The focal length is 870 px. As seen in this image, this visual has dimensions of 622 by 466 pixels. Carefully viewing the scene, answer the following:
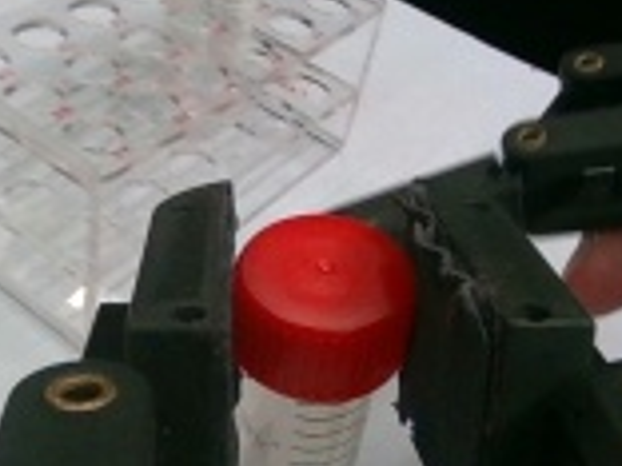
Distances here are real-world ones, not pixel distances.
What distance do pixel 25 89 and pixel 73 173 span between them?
4.1cm

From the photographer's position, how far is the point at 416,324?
0.083m

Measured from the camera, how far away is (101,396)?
0.059 meters

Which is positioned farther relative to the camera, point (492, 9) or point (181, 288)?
point (492, 9)

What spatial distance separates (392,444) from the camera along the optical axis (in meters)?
0.270

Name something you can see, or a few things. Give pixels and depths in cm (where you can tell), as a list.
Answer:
- red cap (324, 304): 7.9 cm
- capped tube (312, 408)

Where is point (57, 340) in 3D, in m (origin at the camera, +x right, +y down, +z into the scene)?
(-0.081, 0.034, 0.272)

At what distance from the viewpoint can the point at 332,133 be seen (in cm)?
37.3

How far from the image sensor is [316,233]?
85 mm

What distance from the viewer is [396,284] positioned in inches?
3.23

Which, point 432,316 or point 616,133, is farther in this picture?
point 616,133

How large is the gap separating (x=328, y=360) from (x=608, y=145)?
0.083m

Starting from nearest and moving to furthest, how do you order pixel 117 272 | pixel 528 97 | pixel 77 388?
pixel 77 388, pixel 117 272, pixel 528 97

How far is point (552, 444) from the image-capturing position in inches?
2.64

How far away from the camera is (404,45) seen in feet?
1.461

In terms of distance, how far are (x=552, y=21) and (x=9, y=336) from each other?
81.5 centimetres

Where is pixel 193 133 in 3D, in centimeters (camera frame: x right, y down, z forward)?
(-3.5, -3.0, 25.6)

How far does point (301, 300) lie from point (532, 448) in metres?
0.023
